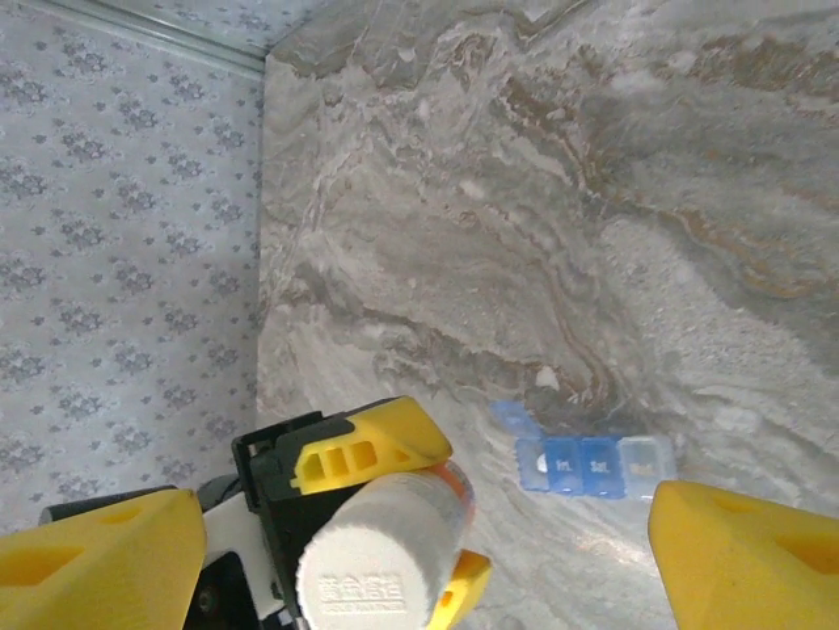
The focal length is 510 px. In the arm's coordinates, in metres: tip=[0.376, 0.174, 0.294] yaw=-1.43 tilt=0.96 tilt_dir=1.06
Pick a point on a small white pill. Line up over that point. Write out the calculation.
Small white pill: pixel (542, 463)
Spot straight below the gripper: (806, 400)
Gap right in the image ≈ -0.166 m
Gap up in the image ≈ -0.054 m
Image right, in the arm's axes = (cos(yaw), sin(yaw)) = (cos(-1.43), sin(-1.43)) = (0.140, -0.990)
Image up, in the arm's axes = (-sin(yaw), cos(yaw)) = (0.990, 0.140)
Move = gap right × image right + gap up × image up = -0.166 × (0.140, -0.990) + (-0.054) × (0.990, 0.140) = (-0.077, 0.157) m
Goal = tip + move = (0.376, 0.174) + (-0.077, 0.157) = (0.299, 0.331) m
Length of the move = √((-0.077)² + 0.157²) = 0.175 m
Already lined up (within 0.02 m)? 0.175 ≥ 0.02, so no
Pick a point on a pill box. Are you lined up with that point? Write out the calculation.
Pill box: pixel (593, 463)
Spot straight below the gripper: (806, 400)
Gap right in the image ≈ -0.119 m
Gap up in the image ≈ -0.046 m
Image right, in the arm's axes = (cos(yaw), sin(yaw)) = (cos(-1.43), sin(-1.43)) = (0.140, -0.990)
Image up, in the arm's axes = (-sin(yaw), cos(yaw)) = (0.990, 0.140)
Move = gap right × image right + gap up × image up = -0.119 × (0.140, -0.990) + (-0.046) × (0.990, 0.140) = (-0.062, 0.111) m
Goal = tip + move = (0.376, 0.174) + (-0.062, 0.111) = (0.314, 0.285) m
Length of the move = √((-0.062)² + 0.111²) = 0.127 m
Lined up (within 0.02 m)? 0.127 ≥ 0.02, so no
